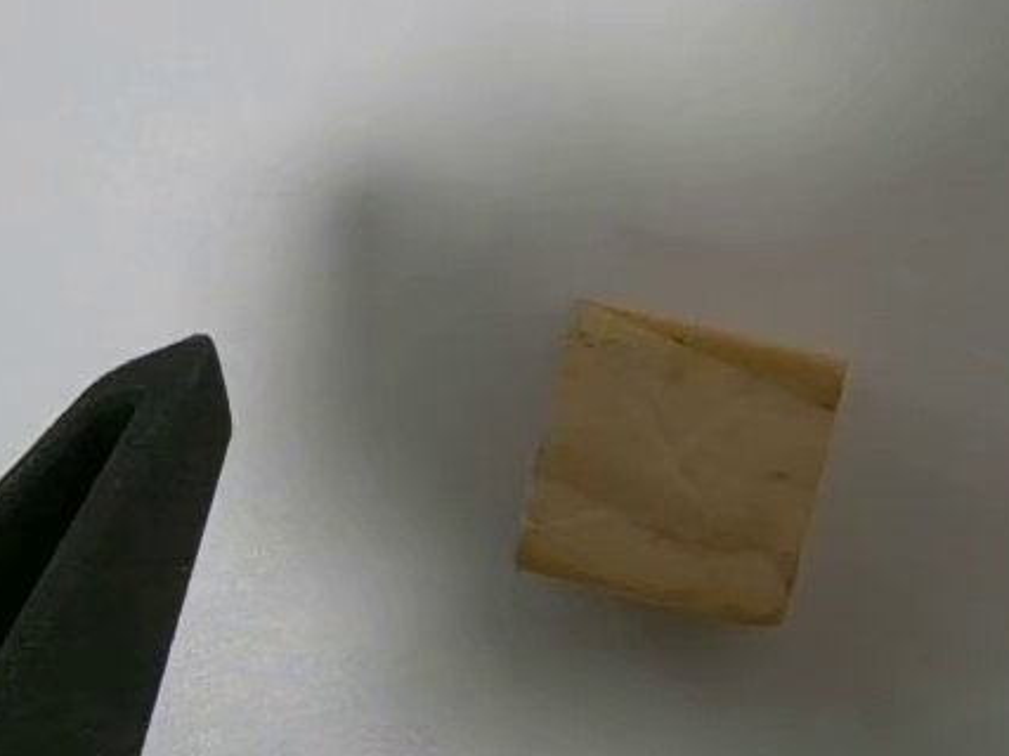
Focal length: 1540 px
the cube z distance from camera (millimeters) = 138
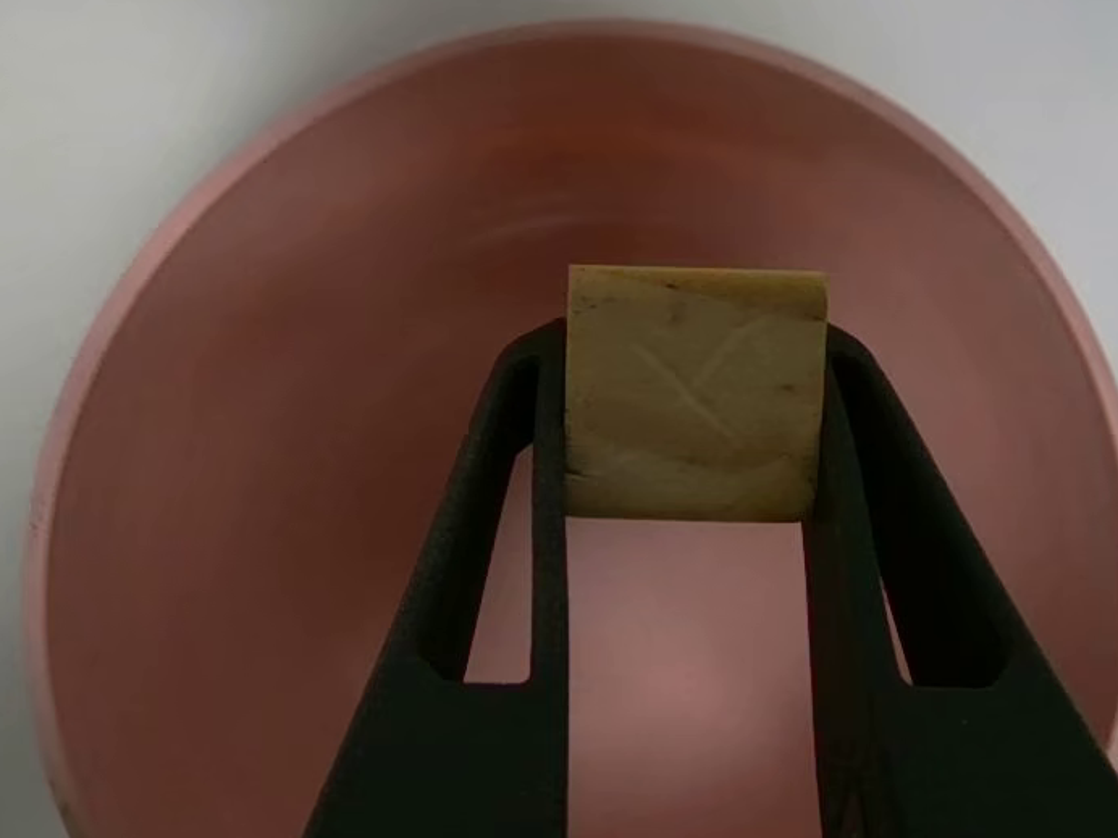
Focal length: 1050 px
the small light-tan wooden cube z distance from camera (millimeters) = 111
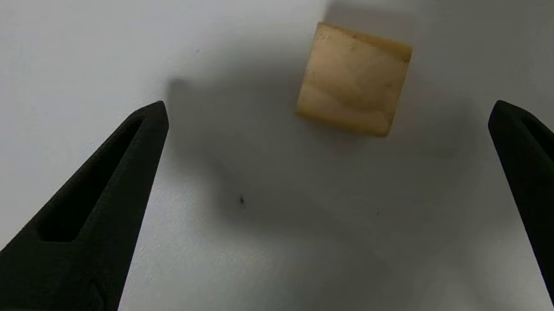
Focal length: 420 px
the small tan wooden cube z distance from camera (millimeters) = 109
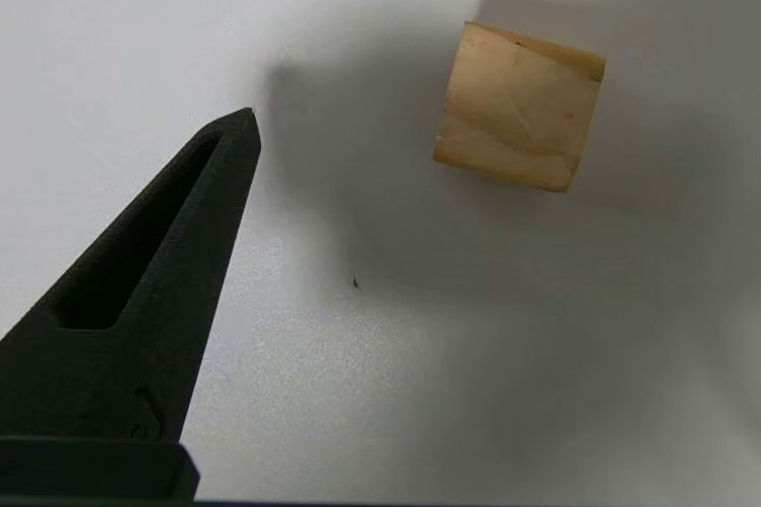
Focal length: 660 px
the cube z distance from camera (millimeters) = 114
